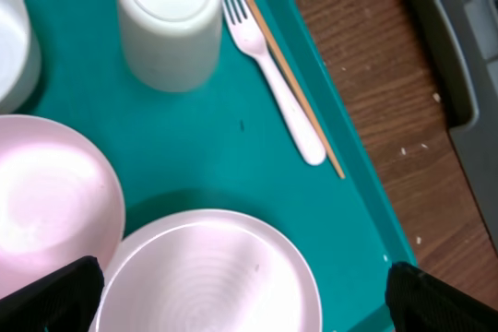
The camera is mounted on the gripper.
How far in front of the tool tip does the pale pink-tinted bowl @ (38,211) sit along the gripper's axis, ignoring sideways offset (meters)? 0.108 m
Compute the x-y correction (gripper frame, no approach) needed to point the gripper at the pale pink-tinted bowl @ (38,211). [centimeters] Left by 15.0 cm, then down by 5.2 cm
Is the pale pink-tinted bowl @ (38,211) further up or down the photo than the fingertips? Up
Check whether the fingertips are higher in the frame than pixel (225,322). Yes
